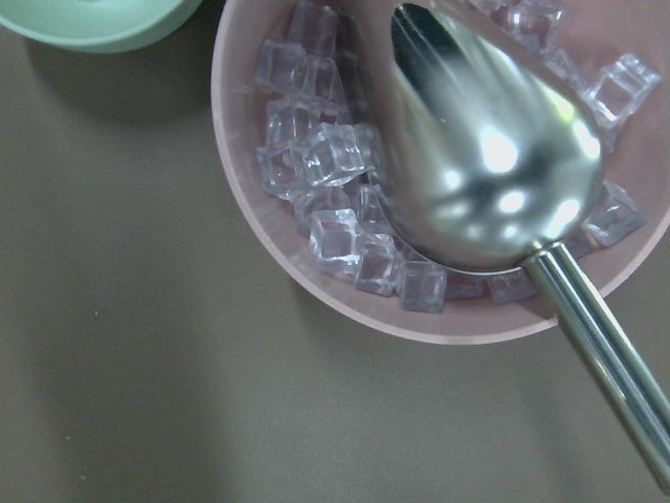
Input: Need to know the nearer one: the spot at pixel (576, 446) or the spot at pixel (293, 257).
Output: That would be the spot at pixel (293, 257).
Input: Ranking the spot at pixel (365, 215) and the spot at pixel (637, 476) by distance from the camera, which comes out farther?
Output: The spot at pixel (637, 476), I'd say.
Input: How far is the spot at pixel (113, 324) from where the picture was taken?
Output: The spot at pixel (113, 324) sits about 11.3 inches away.
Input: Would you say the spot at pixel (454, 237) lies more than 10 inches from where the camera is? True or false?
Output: False.
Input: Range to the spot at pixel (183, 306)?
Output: The depth is 11.3 inches.
